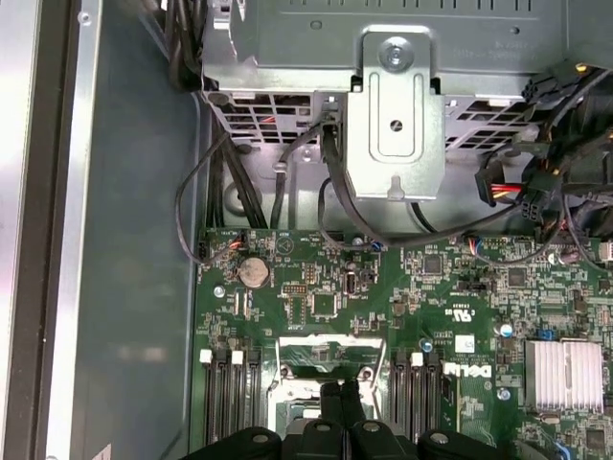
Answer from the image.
From the lens, the cpu cover located at (330,343) is about 258 millimetres away.
The segment joining the cpu cover located at (330,343) and the drive cage located at (393,115) has a length of 153 millimetres.
The camera is separated from the drive cage located at (393,115) by 185 millimetres.
The distance from the camera to point (242,333) is 259 millimetres.
From the viewpoint of this photo, point (521,326) is 257 millimetres away.
Point (576,410) appears at a camera distance of 252 millimetres.
The z-distance from the camera to point (211,201) is 278 millimetres.
